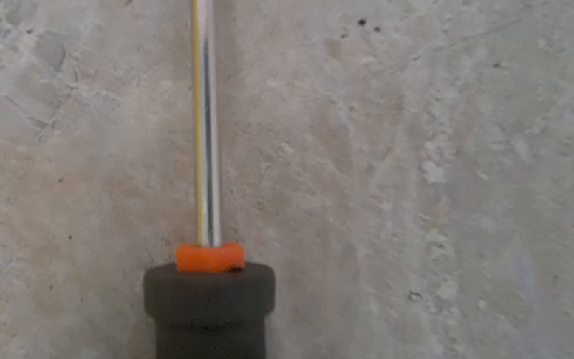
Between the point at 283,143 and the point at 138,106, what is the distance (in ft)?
0.109

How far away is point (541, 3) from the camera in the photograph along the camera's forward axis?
13.0 centimetres

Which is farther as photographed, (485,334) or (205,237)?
(485,334)

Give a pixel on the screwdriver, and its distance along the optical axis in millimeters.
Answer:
(208, 141), 104 millimeters

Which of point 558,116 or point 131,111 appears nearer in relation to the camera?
point 131,111

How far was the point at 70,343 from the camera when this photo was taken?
0.102 meters

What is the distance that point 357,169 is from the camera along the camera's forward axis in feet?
0.387

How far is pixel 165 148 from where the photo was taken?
0.106 metres

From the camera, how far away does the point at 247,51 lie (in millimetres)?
110

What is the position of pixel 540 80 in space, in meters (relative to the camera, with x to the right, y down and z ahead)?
(0.060, -0.023, 0.130)

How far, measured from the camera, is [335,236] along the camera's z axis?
0.117 m

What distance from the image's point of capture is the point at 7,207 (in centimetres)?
9.7

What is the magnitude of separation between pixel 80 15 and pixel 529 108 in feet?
0.353

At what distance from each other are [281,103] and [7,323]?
71 millimetres

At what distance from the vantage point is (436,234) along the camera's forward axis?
0.124 metres

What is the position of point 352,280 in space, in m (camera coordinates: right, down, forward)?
(0.013, 0.020, 0.119)

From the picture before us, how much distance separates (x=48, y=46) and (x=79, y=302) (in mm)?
51
